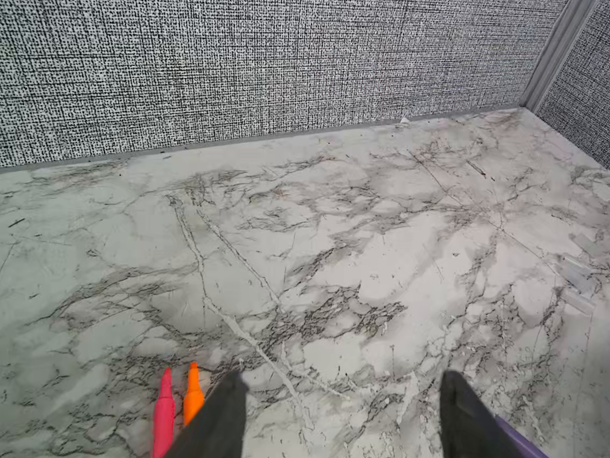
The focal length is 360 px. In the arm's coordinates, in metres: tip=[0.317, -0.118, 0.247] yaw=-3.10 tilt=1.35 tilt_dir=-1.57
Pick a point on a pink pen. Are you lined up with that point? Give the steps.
Pink pen: pixel (164, 419)
Where the gripper would land, going straight down: below the image
Error right in the image ≈ -0.094 m
Error up in the image ≈ 0.062 m
Image right, in the arm's axes = (cos(yaw), sin(yaw)) = (cos(-3.10), sin(-3.10)) = (-0.999, -0.042)
Image up, in the arm's axes = (-sin(yaw), cos(yaw)) = (0.042, -0.999)
Move = error right × image right + error up × image up = -0.094 × (-0.999, -0.042) + 0.062 × (0.042, -0.999) = (0.097, -0.058) m
Goal = tip + move = (0.317, -0.118) + (0.097, -0.058) = (0.414, -0.176) m
Distance to move = √(0.097² + (-0.058)²) = 0.113 m
Lined up (within 0.02 m)? 0.113 ≥ 0.02, so no
